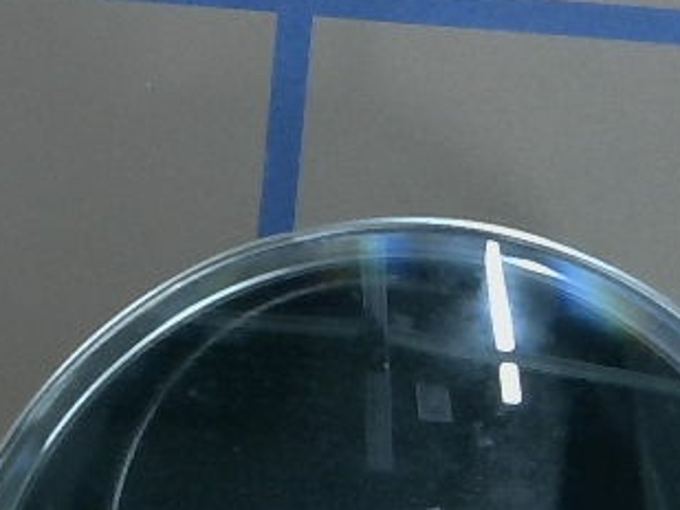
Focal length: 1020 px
Tell me the distance from the camera to the point at <491, 174>. Round it. 0.28 meters
Range to the point at <271, 214>? Round it. 0.28 meters
Please determine how far apart the point at <447, 119> and the point at <91, 238> are. Round it. 0.10 meters
Where along the depth axis is the point at <447, 119>, counting from the camera? Round it. 0.28 meters
camera to the point at <522, 69> distance pls
Round it. 0.28 meters
From this vantage point, how far off is the point at <542, 56>? Round it. 0.28 meters
